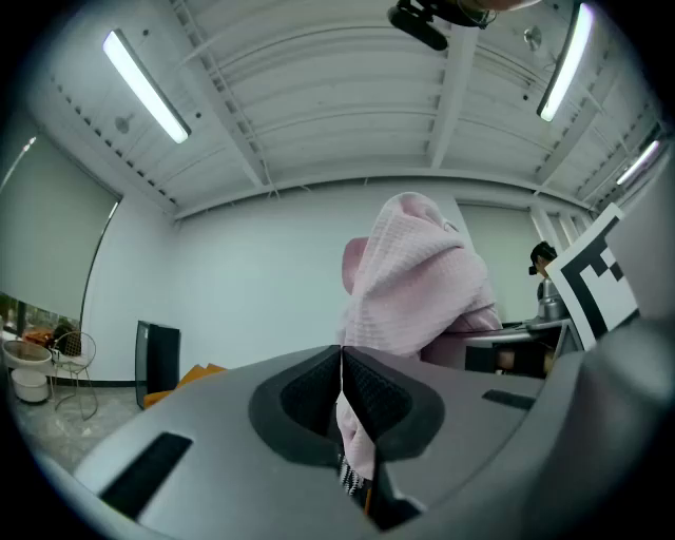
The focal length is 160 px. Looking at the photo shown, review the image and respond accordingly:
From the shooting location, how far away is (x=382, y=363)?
8.0cm

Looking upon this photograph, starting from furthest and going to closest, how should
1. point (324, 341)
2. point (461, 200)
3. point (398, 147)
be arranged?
point (461, 200)
point (398, 147)
point (324, 341)

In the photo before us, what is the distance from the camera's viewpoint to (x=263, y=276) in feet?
4.856

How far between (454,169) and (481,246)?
961 mm

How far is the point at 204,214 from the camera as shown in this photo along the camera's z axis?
76.38 inches

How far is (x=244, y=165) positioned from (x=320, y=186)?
34.78 inches

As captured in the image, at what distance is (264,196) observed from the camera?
1856 mm

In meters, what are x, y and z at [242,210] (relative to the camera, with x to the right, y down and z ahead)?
(-1.275, -0.770, 1.835)

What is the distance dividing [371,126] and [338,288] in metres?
1.584

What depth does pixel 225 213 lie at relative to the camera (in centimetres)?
186.7

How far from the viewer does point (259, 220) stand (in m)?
1.734

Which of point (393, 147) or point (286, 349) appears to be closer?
point (286, 349)

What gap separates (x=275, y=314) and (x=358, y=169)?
5.497 feet

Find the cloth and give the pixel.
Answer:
(416, 278)

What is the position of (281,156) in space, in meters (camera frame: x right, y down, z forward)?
(-0.641, -1.243, 1.489)

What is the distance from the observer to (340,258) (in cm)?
145.7

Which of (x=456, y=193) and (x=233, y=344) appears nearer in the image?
(x=233, y=344)

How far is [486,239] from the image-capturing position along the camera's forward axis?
1540 millimetres
